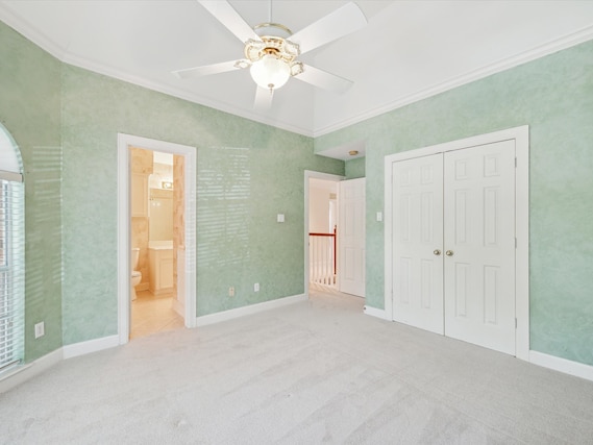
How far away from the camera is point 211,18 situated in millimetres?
2671

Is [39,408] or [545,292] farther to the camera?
[545,292]

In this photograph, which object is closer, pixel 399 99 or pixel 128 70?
pixel 128 70

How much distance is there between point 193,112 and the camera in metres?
3.16

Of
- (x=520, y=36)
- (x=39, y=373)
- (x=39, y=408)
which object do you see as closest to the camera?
(x=39, y=408)

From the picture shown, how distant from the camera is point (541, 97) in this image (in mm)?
2469

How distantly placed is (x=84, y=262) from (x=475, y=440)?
331cm

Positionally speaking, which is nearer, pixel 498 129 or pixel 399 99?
pixel 498 129

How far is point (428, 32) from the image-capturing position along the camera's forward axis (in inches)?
118

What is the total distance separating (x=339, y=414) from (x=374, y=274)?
86.9 inches

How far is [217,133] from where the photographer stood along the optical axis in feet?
11.0

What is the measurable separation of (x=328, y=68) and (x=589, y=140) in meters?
2.96

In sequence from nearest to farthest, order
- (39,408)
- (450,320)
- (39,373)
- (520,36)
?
1. (39,408)
2. (39,373)
3. (520,36)
4. (450,320)

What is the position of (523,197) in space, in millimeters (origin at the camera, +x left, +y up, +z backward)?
(-2086, 231, -2546)

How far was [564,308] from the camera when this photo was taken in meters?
2.36

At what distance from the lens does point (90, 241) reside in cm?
246

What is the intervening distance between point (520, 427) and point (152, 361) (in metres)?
2.78

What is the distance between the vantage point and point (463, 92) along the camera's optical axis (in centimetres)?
291

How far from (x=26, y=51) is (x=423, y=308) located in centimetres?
458

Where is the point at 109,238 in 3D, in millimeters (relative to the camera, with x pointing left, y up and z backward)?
(1896, -158, -2569)

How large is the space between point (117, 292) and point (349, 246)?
11.9 feet

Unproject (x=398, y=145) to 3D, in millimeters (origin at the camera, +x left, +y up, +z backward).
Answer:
(-1294, 988, -3447)

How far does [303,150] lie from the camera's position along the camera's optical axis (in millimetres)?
4375
